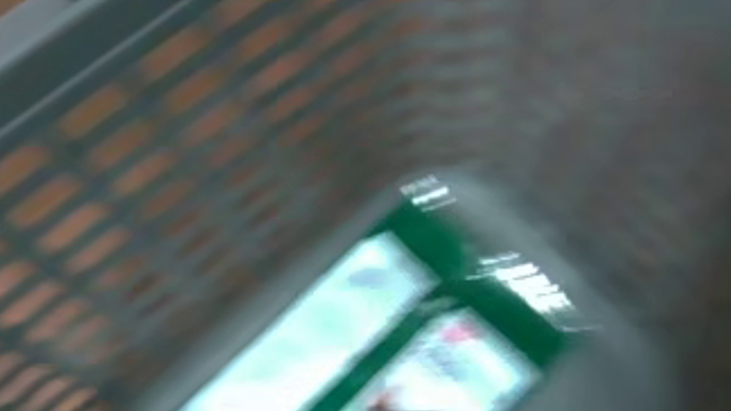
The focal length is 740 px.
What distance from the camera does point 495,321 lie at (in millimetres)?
415

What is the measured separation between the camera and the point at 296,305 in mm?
422

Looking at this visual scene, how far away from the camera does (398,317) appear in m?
0.419

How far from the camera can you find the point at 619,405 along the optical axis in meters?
0.388

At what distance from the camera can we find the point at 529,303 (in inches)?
16.28

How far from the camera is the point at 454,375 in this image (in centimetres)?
40.8

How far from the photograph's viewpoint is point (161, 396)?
15.96 inches

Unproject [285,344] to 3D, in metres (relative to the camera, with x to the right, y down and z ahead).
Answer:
(-0.045, 0.079, 0.417)

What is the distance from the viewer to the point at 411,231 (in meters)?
0.431

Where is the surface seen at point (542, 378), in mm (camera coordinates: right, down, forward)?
(100, 97, 401)

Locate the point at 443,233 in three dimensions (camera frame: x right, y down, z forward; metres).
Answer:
(0.047, 0.017, 0.432)

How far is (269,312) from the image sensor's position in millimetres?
418
